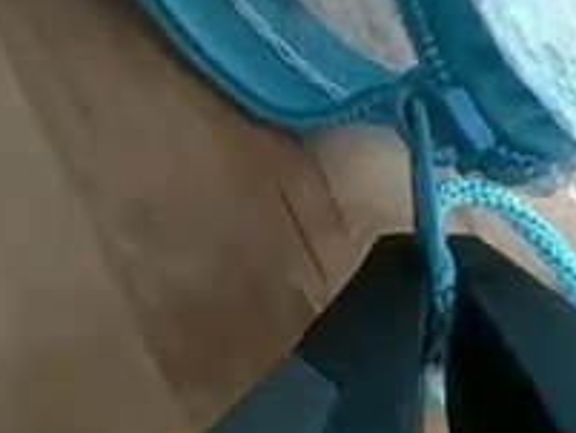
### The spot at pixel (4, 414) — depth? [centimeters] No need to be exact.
Around 10 centimeters.

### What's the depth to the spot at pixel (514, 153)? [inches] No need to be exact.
The camera is 4 inches from the spot at pixel (514, 153).

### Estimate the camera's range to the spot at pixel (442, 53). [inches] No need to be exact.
Estimated at 4 inches.

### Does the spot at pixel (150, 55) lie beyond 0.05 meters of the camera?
Yes.

